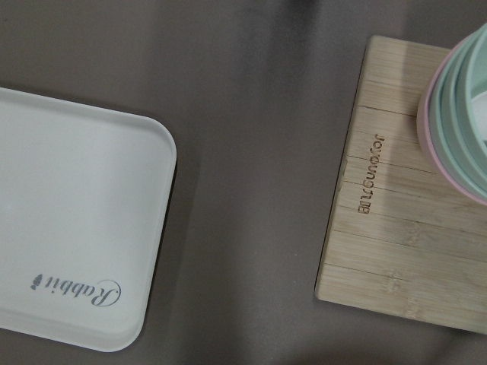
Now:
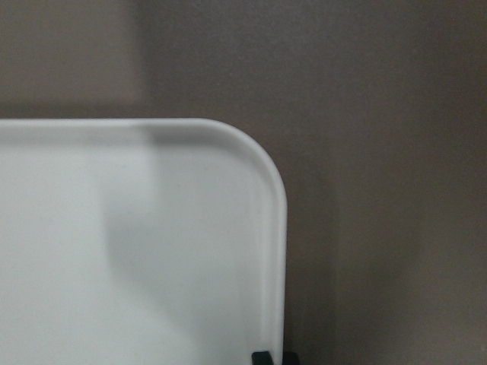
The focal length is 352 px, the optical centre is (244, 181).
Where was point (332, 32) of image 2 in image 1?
[225, 101]
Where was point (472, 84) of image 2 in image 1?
[275, 137]
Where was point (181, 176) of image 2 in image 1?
[146, 142]
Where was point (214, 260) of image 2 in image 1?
[150, 182]
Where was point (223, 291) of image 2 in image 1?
[150, 197]
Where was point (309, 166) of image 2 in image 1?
[202, 153]
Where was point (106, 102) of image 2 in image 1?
[123, 102]
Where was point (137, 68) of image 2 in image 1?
[141, 91]
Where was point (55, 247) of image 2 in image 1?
[81, 158]
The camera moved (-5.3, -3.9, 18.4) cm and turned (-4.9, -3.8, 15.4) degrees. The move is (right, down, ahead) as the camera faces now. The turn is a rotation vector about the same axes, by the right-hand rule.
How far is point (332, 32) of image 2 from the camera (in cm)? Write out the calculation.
Match in image 1: (225, 101)
Lens distortion: small
Corrected for the turn = (225, 101) rotated by (4.9, 3.8, -15.4) degrees = (223, 74)
Shift in x = 223 - 332 = -109 px
Pixels from centre = 223 - 244 = -21 px
Depth = (focal length × move right - pixels from centre × move ahead) / shift = (352 × (-5.3) - (-21) × 18.4) / (-109) = (-1865.6 - (-386.4)) / (-109) = -1479.2 / (-109) = 13.6 cm
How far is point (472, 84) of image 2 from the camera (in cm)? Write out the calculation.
Match in image 1: (275, 137)
Lens distortion: small
Corrected for the turn = (275, 137) rotated by (4.9, 3.8, -15.4) degrees = (282, 96)
Shift in x = 282 - 472 = -190 px
Pixels from centre = 282 - 244 = 38 px
Depth = (focal length × move right - pixels from centre × move ahead) / shift = (352 × (-5.3) - 38 × 18.4) / (-190) = (-1865.6 - 699.2) / (-190) = -2564.8 / (-190) = 13.5 cm
